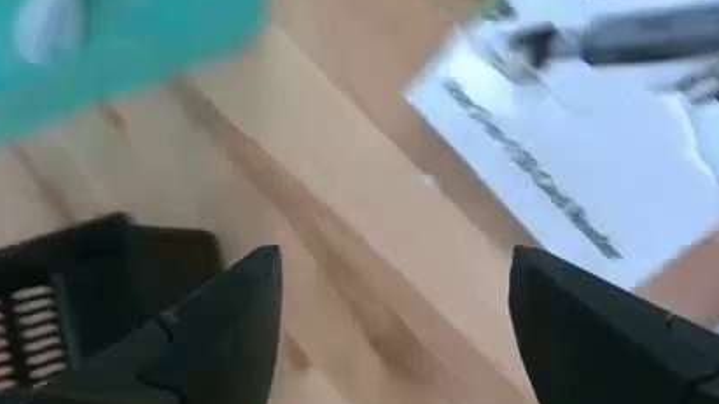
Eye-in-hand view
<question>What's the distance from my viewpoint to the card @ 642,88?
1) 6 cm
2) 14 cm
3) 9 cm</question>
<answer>2) 14 cm</answer>
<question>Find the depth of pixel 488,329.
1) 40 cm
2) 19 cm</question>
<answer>2) 19 cm</answer>
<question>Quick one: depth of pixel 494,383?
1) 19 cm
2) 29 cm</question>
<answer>1) 19 cm</answer>
